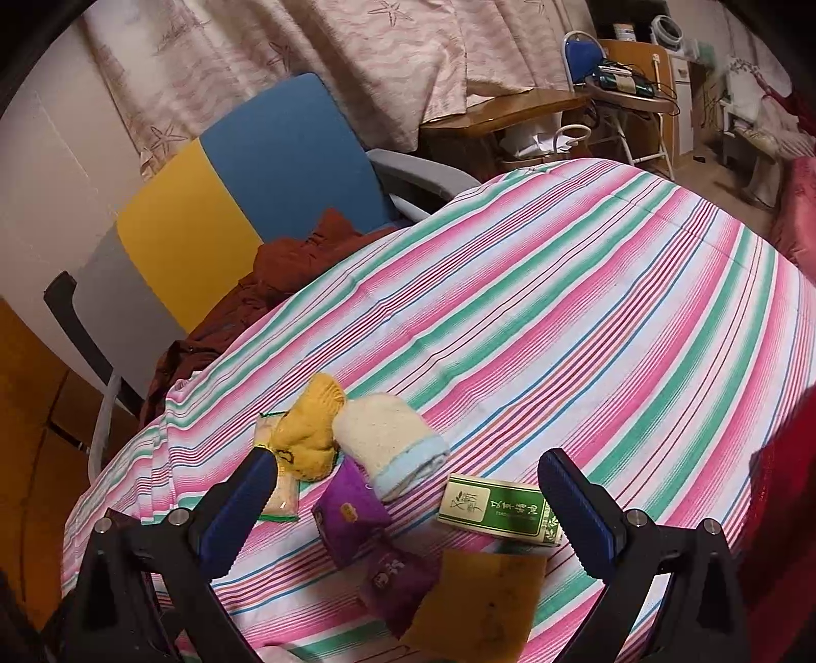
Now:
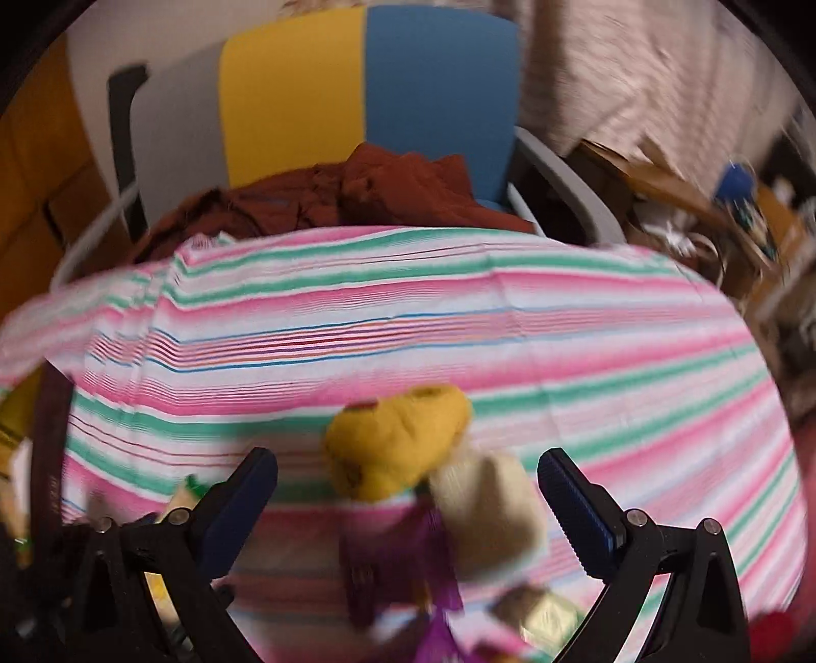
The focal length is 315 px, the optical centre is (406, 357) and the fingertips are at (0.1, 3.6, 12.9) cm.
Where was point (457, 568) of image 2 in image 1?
[374, 489]
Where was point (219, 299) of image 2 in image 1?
[205, 410]
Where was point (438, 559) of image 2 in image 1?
[363, 492]
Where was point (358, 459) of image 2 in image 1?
[284, 445]
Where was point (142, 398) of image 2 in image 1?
[179, 490]
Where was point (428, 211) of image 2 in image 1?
[302, 274]
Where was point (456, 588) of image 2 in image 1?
[383, 505]
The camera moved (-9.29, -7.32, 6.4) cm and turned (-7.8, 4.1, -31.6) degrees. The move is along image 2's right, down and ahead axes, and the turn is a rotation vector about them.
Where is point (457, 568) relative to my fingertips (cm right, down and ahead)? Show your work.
Same point in image 1: (374, 489)
Lens distortion: too large to triangulate
Depth by eye: about 12.9 cm
Right of the camera: about 2.5 cm
Down from the camera: about 10.4 cm
Offset = (right, down, depth) - fingertips = (2.5, 10.4, 12.9) - (0.1, 3.6, 12.9) = (2.4, 6.8, 0.0) cm
Would the fingertips close on that exact spot? no
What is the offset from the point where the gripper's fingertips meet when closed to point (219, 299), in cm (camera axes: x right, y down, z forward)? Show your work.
Same point in image 1: (205, 410)
Lens distortion: too large to triangulate
Depth by eye: about 26.1 cm
Right of the camera: about -18.0 cm
Down from the camera: about -5.6 cm
Offset = (right, down, depth) - fingertips = (-18.0, -5.6, 26.1) - (0.1, 3.6, 12.9) = (-18.1, -9.2, 13.2) cm
Would the fingertips close on that exact spot? no
